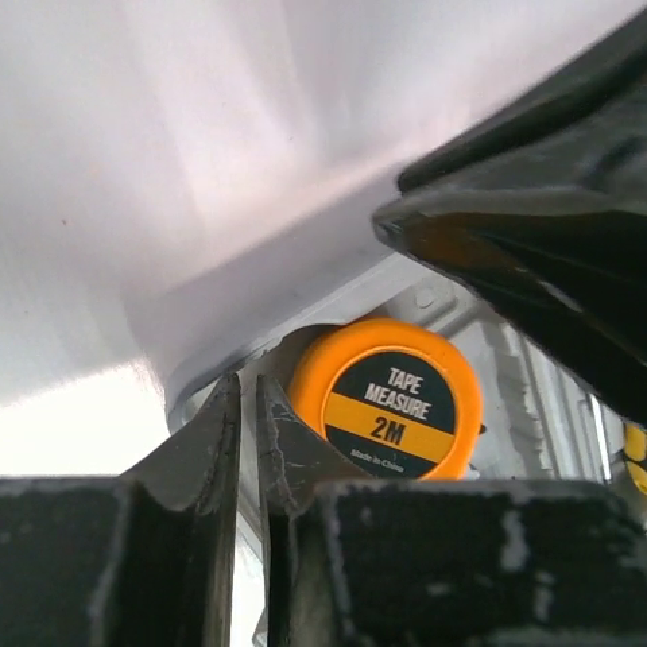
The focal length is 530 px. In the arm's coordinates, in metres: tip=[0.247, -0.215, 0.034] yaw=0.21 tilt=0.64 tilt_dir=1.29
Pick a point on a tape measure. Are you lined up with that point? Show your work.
Tape measure: pixel (380, 387)
Spot straight below the gripper: (233, 373)
Error right in the image ~ 0.040 m
Error up in the image ~ -0.003 m
Image right, in the arm's axes = (cos(yaw), sin(yaw)) = (cos(0.21), sin(0.21)) = (0.978, 0.208)
Image up, in the arm's axes = (-sin(yaw), cos(yaw)) = (-0.208, 0.978)
Move = error right * image right + error up * image up = 0.040 * (0.978, 0.208) + (-0.003) * (-0.208, 0.978) = (0.040, 0.005) m
Goal = tip + move = (0.247, -0.215) + (0.040, 0.005) = (0.287, -0.210) m
Length of the move = sqrt(0.040**2 + 0.005**2) = 0.040 m
Lined up (within 0.02 m)? 0.040 >= 0.02, so no
